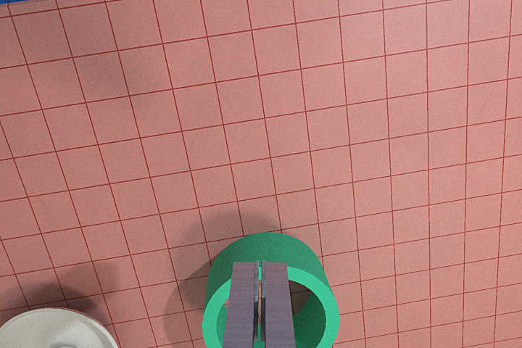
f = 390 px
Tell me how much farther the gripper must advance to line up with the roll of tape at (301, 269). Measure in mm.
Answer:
88 mm.
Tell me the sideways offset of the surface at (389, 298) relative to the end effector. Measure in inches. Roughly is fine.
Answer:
4 in right.
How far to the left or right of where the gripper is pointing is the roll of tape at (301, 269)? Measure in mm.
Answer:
26 mm right.
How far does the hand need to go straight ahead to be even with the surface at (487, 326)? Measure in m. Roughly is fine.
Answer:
0.15 m.
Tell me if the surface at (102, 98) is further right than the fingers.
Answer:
No.
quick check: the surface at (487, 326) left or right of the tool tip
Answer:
Right.
